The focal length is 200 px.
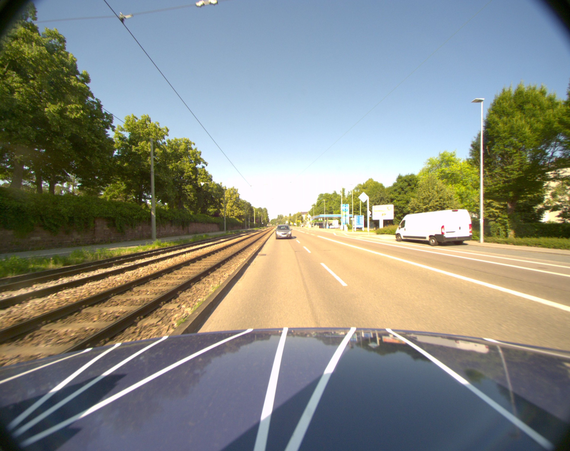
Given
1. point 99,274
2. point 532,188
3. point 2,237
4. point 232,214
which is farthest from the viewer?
point 232,214

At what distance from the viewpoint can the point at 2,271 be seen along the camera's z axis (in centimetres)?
592

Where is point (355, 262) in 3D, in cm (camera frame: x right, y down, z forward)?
(297, 147, 862)

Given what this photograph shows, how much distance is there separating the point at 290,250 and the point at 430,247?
33.8 feet

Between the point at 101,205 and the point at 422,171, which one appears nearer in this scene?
the point at 101,205

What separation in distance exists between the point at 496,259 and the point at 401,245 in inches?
242

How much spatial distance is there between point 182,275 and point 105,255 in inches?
235

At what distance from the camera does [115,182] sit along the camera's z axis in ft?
81.6

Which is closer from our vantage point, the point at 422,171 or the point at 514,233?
the point at 514,233

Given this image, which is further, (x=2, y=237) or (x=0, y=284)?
(x=2, y=237)

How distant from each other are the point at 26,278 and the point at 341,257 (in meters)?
11.4

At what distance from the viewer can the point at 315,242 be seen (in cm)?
1778

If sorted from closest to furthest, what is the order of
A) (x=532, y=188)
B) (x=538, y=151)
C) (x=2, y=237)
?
(x=2, y=237)
(x=538, y=151)
(x=532, y=188)

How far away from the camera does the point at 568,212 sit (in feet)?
87.7

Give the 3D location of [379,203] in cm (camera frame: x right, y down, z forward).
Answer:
(1922, -507, 4139)

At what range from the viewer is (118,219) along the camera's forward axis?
15.8 meters

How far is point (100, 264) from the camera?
8.51 meters

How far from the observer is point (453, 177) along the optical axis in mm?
38505

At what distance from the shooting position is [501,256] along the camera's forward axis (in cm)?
1025

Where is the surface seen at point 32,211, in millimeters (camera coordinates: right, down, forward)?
(-13451, -830, 10604)

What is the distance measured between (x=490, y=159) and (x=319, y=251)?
15.7m

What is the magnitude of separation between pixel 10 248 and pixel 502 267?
2230 cm

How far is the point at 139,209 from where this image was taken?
18.4 m
